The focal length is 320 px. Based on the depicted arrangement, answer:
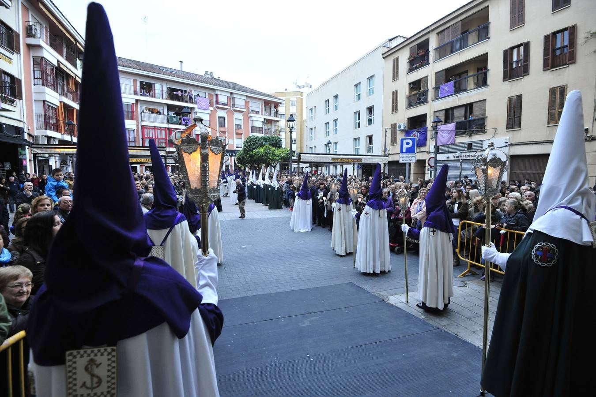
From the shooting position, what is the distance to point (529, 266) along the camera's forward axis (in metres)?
2.80

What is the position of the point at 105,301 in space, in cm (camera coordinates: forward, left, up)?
(137, 81, -44)

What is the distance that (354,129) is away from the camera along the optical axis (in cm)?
3553

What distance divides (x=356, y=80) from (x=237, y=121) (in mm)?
24194

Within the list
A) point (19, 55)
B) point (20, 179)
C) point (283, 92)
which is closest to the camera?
point (20, 179)

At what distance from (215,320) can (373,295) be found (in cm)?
476

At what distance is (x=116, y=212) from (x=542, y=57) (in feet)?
76.3

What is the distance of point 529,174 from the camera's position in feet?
61.3

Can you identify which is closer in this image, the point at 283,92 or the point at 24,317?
the point at 24,317

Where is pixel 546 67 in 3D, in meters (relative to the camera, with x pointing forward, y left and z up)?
(17.70, -13.61, 7.19)

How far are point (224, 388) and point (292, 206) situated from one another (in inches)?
657

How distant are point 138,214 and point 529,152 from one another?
22226mm

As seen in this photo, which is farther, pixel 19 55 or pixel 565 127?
pixel 19 55

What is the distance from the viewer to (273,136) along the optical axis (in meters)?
48.0

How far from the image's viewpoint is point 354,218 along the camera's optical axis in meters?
8.56

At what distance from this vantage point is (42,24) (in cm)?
2356

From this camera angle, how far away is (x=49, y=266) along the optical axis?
1328 millimetres

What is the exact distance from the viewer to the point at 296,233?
12.8 meters

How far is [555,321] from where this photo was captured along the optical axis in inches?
107

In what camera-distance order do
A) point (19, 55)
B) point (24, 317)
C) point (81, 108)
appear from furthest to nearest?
point (19, 55), point (24, 317), point (81, 108)

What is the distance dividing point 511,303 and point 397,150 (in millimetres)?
27196

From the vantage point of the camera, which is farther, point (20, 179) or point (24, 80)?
point (24, 80)

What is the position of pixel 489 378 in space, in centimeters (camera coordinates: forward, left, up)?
(306, -181, -170)
